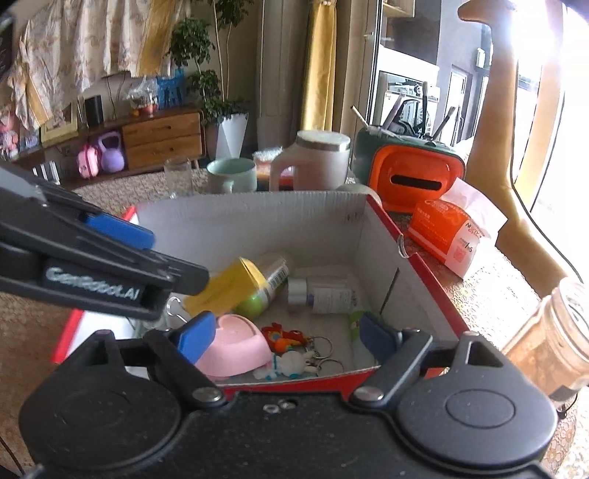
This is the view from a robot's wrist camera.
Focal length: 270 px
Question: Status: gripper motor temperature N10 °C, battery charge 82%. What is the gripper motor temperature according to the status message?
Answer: N10 °C

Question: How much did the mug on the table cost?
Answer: The photo can't show that.

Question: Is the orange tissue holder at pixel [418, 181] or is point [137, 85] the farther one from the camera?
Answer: point [137, 85]

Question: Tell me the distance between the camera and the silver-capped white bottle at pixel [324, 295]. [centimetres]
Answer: 28.1 cm

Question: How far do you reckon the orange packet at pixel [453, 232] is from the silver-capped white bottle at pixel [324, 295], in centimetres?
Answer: 21.6 cm

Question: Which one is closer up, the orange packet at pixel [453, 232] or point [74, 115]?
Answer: the orange packet at pixel [453, 232]

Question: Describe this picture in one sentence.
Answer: A black robot gripper is positioned over an open white box with red edges that holds assorted small items, on a speckled table in a furnished room.

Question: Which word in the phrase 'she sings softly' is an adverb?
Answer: Softly

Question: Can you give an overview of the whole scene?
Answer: An open box of small items sits on a speckled table, with black robotic parts in the foreground. Around it on the table are a mug, a jar and an orange pack of tissues. Behind are a wooden cabinet, a leafy plant in a white pot and patterned curtains.

